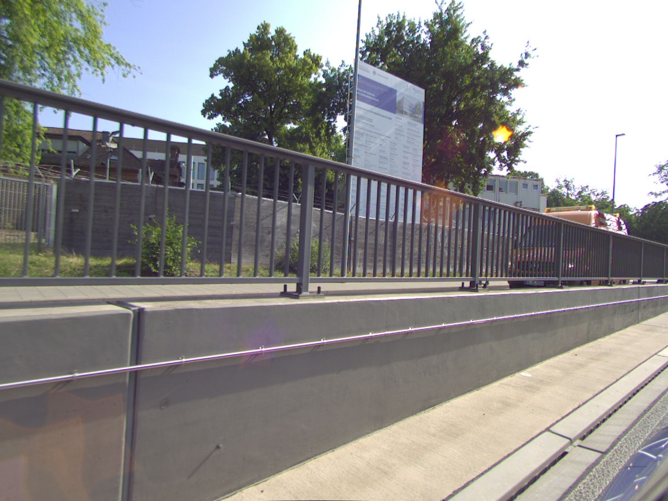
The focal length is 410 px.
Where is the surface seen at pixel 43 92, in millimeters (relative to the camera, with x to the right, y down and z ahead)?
(-1349, -707, 1863)

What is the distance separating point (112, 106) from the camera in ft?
6.84

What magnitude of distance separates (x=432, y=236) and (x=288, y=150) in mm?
1860

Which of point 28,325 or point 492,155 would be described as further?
point 492,155

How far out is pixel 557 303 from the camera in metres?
5.68

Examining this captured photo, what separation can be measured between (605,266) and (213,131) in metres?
7.81

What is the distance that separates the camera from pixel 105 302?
22.2 ft

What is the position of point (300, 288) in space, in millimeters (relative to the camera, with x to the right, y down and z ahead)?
(-798, 876, 9811)

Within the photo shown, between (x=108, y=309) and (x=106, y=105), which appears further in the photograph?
(x=108, y=309)

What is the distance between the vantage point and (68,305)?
6.32 meters

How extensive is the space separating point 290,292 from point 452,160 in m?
23.3

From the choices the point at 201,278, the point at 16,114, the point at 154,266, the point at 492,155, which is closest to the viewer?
the point at 16,114

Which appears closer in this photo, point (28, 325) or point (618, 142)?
point (28, 325)

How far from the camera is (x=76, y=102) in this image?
1961 mm

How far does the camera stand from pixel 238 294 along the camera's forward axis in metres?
8.36

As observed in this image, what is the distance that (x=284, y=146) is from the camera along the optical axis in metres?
2.79

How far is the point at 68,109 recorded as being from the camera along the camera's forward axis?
187 centimetres

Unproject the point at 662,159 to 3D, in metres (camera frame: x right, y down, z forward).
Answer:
(61.76, -16.57, 80.31)

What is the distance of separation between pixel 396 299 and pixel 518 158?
2443cm

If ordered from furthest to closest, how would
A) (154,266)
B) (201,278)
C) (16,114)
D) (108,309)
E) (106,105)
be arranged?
(154,266) → (108,309) → (201,278) → (106,105) → (16,114)

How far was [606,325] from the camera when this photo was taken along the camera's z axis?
7.14 m

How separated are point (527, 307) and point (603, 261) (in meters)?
3.70

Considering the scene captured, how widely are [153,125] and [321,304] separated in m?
5.82
